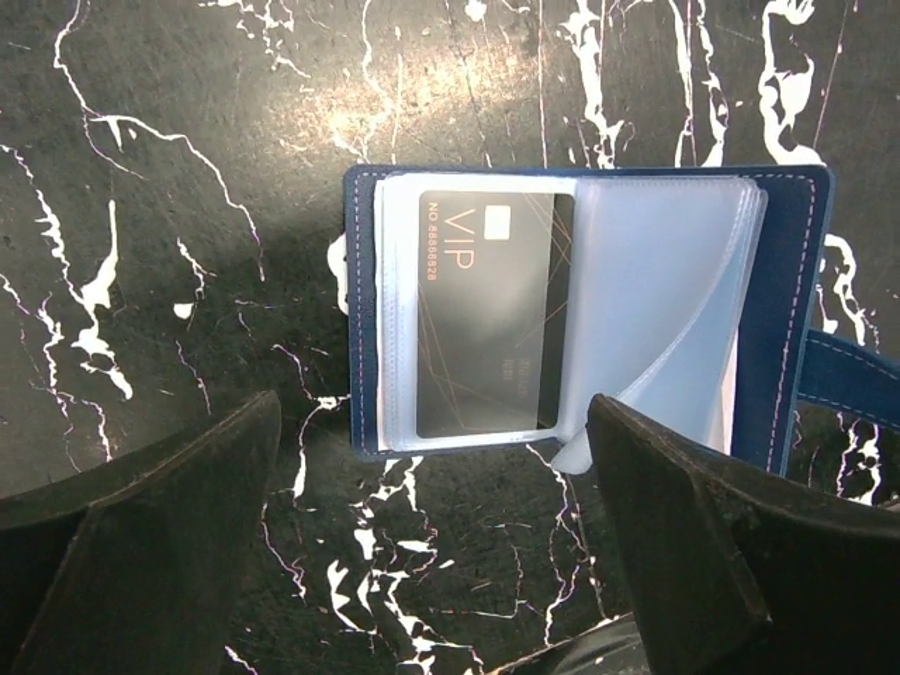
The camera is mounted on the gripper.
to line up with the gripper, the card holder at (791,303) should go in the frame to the left.
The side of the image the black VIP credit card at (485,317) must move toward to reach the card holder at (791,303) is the right.
